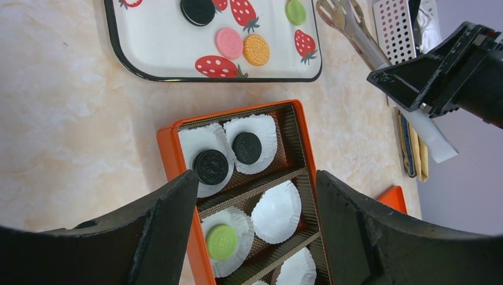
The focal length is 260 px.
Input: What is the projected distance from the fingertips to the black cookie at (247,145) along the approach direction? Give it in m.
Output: 0.153 meters
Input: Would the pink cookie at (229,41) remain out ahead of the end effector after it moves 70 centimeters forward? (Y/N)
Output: N
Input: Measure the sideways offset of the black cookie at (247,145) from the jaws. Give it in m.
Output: left: 0.013 meters
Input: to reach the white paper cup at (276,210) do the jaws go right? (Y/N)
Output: Y
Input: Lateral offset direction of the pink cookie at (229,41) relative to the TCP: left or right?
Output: left
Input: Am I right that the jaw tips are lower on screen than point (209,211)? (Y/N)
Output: N
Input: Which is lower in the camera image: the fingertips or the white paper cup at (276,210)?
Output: the white paper cup at (276,210)
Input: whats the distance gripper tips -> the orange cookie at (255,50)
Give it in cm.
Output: 29.6 centimeters
